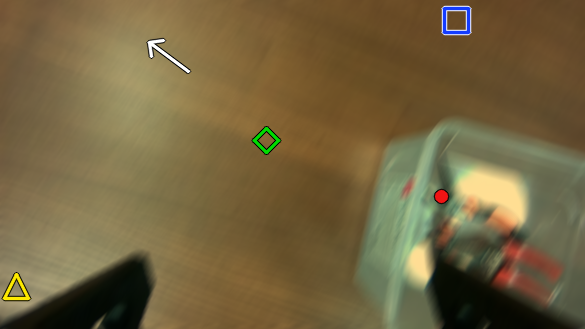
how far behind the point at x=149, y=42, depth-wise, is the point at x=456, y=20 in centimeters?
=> about 5.5 centimeters
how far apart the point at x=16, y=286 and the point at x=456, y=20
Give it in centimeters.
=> about 53.6 centimeters
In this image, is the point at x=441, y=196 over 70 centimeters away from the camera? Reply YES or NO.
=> NO
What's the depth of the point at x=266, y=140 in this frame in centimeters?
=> about 31.0 centimeters
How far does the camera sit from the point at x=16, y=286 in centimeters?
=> about 27.4 centimeters
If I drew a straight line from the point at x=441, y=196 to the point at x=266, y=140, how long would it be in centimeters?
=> about 21.0 centimeters
